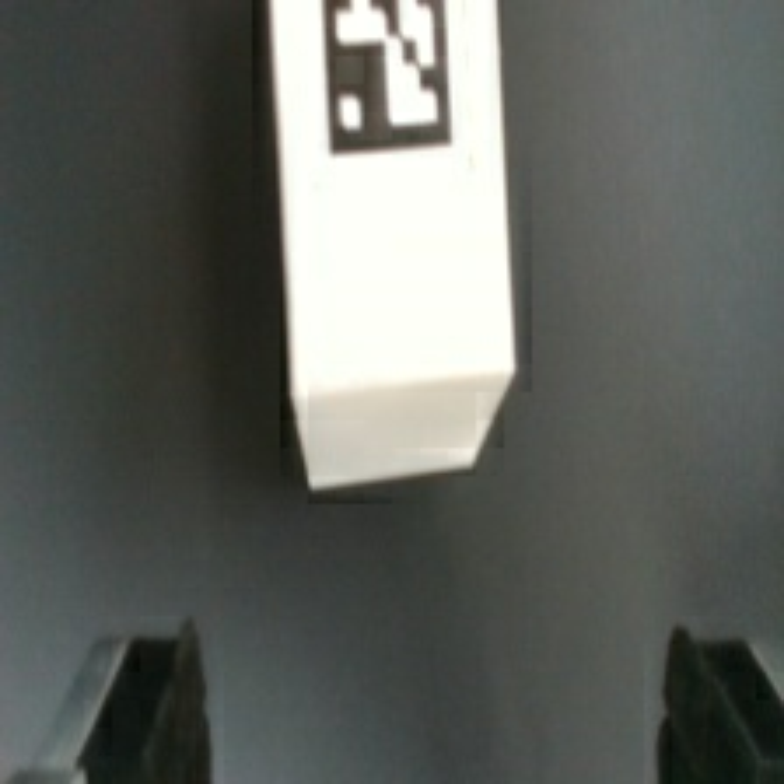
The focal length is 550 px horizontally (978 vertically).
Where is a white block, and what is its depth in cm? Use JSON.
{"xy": [390, 131], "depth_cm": 9.1}
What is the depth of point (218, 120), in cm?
12.2
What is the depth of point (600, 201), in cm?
12.9
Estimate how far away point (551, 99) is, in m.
0.129
